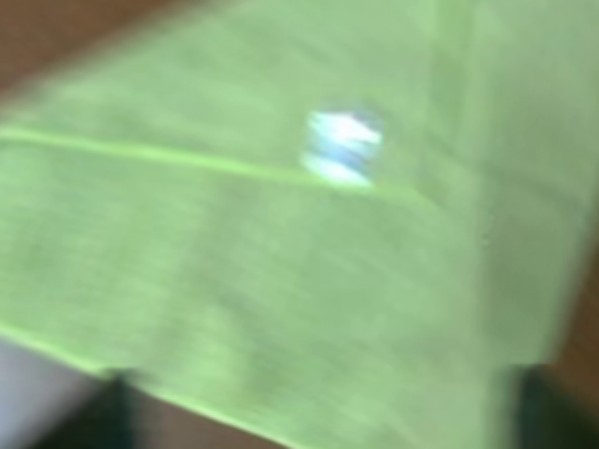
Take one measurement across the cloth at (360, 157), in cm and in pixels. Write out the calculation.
True size ≈ 27.0 cm
Edge pixels: (87, 53), (591, 245)
Apparent size = √((591 − 87)² + (245 − 53)²) = 539 px
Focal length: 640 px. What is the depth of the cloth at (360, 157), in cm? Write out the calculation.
Depth = focal length × true size / apparent size = 640 × 27.0 / 539 = 32.1 cm
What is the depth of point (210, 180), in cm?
30.9
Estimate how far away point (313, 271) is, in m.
0.307
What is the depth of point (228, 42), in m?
0.322
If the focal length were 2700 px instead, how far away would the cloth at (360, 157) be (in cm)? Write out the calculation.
Depth = focal length × true size / apparent size = 2700 × 27.0 / 539 = 135.3 cm
